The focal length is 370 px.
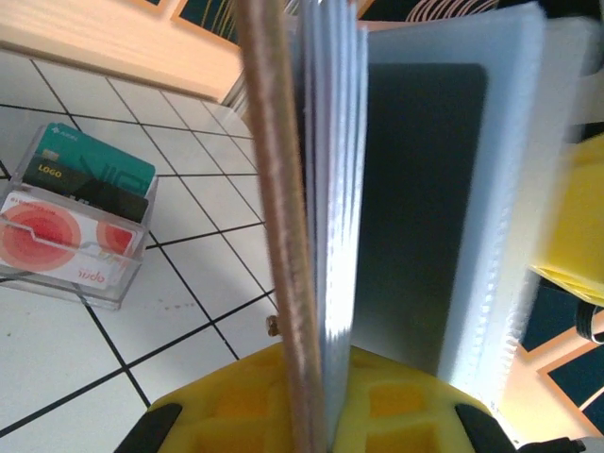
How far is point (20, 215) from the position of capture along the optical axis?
259 millimetres

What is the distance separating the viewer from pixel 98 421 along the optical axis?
0.814 feet

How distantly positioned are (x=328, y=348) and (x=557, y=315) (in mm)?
716

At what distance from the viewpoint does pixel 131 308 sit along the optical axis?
322 millimetres

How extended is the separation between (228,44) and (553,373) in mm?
833

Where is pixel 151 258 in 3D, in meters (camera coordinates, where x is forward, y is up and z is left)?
(0.374, -0.030, 0.150)

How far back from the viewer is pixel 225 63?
0.743 m

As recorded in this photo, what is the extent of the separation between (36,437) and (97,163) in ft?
0.684

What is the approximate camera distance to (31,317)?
0.262 metres

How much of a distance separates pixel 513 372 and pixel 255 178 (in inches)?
22.59

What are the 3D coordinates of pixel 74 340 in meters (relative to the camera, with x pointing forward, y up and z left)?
(0.272, -0.082, 0.166)

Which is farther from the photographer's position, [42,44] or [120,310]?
[42,44]

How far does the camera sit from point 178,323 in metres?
0.344

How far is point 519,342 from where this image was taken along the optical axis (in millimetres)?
651

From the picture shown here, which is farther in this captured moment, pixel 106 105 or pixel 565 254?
pixel 106 105

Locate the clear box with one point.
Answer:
(75, 236)

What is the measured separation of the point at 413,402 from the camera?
0.211ft

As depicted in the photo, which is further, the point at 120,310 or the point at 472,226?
the point at 120,310
